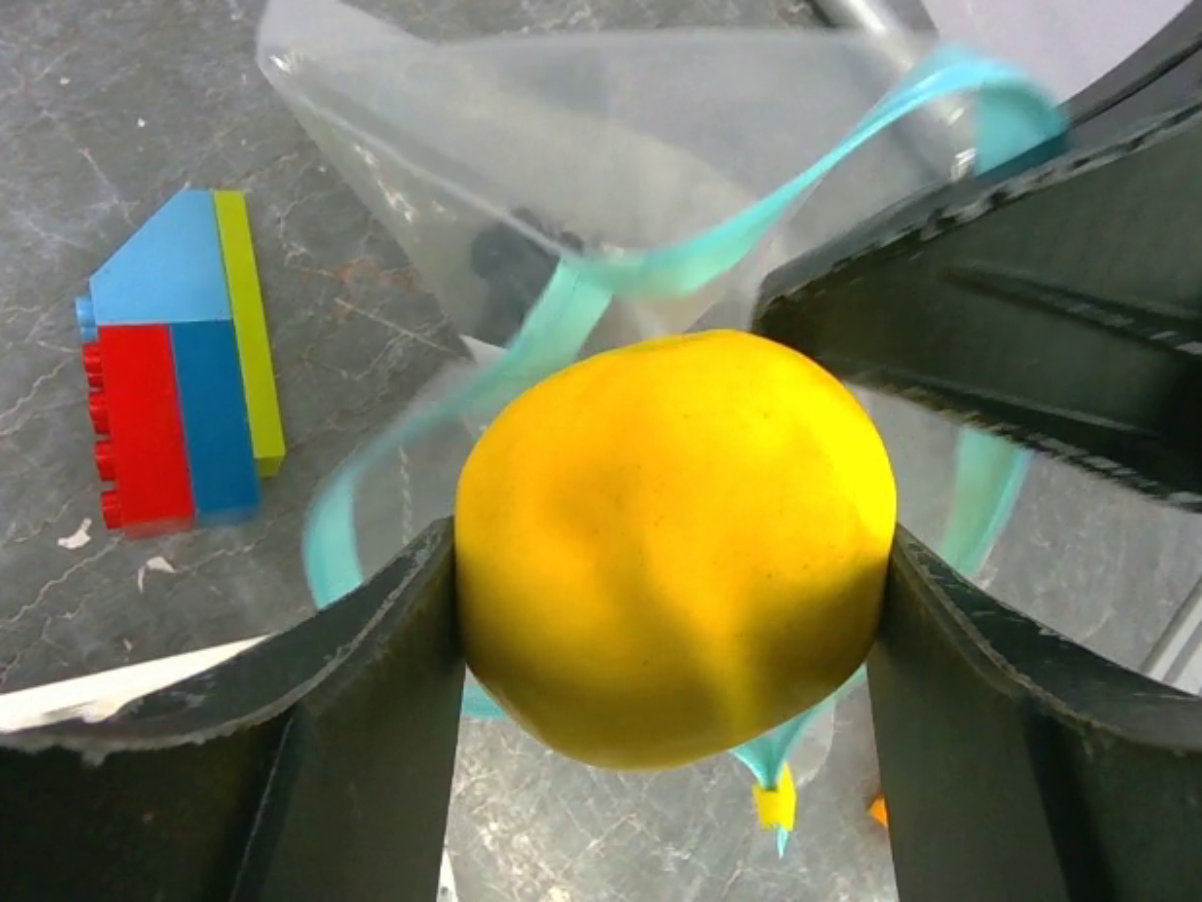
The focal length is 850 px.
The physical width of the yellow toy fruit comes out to 6.2 centimetres.
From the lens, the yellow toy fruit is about 11.2 centimetres away.
